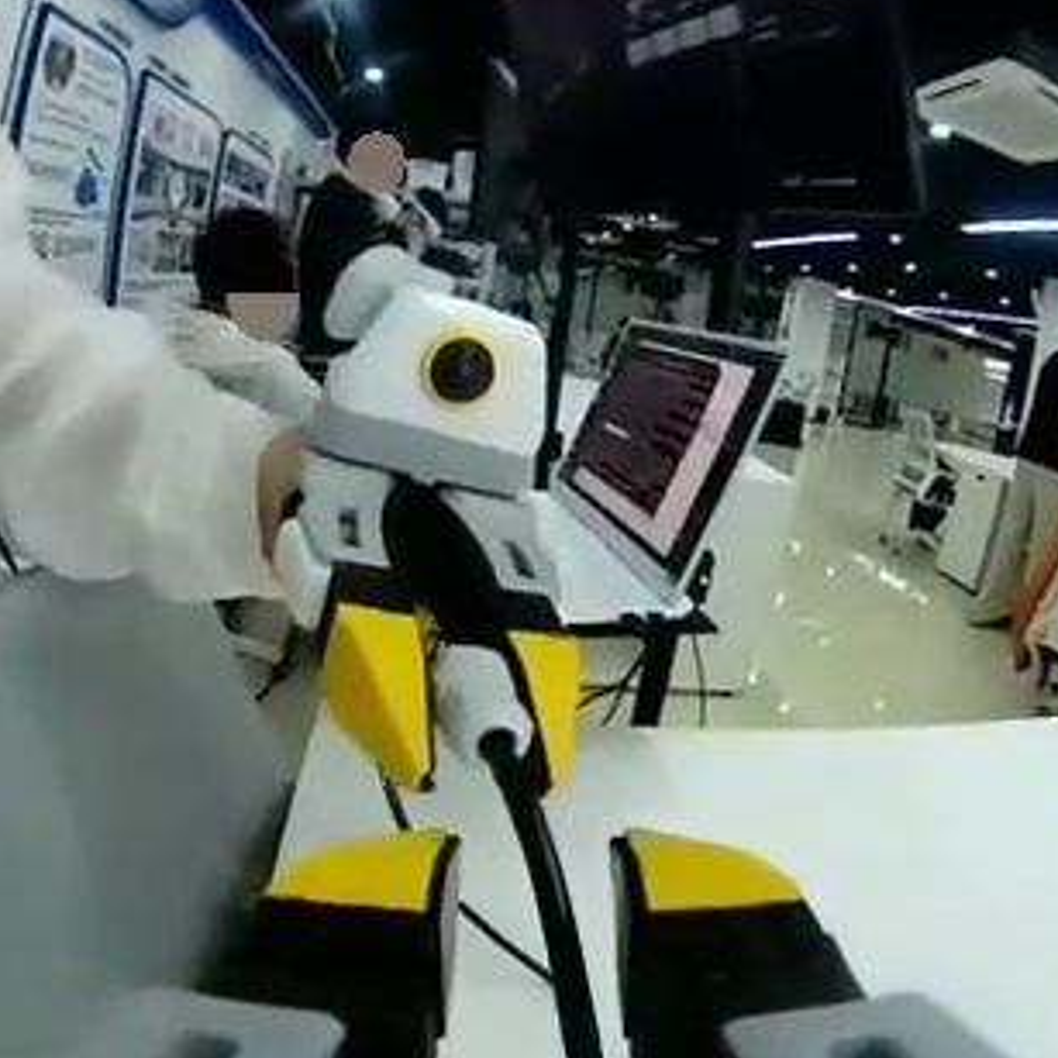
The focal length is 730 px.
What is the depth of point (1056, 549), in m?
2.354
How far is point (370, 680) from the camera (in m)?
0.183
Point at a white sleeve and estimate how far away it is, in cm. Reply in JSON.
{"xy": [115, 460], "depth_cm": 30.2}
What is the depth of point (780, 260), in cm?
552.1
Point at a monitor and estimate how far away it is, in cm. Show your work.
Pixel: (680, 404)
Edges: (612, 547), (712, 335)
Apparent span = √((712 − 612)² + (547 − 335)²) = 234 px
Physical span ≈ 23.8 cm
Distance from the camera = focal length × physical span ÷ apparent span = 730 × 23.8 ÷ 234 = 74.2 cm
